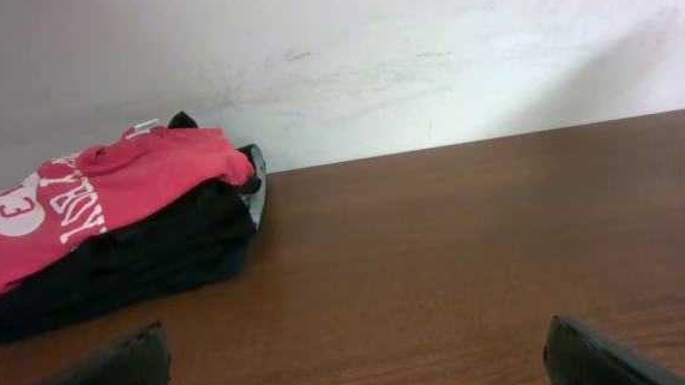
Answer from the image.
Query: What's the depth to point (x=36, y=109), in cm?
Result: about 58.1 centimetres
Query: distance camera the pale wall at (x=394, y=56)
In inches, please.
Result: about 22.3 inches
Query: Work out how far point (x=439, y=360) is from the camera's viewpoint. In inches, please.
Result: about 11.1 inches
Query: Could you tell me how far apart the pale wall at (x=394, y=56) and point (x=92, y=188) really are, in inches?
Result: about 16.3 inches
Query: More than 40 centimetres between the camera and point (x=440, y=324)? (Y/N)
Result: N
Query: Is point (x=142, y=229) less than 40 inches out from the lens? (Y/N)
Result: Y
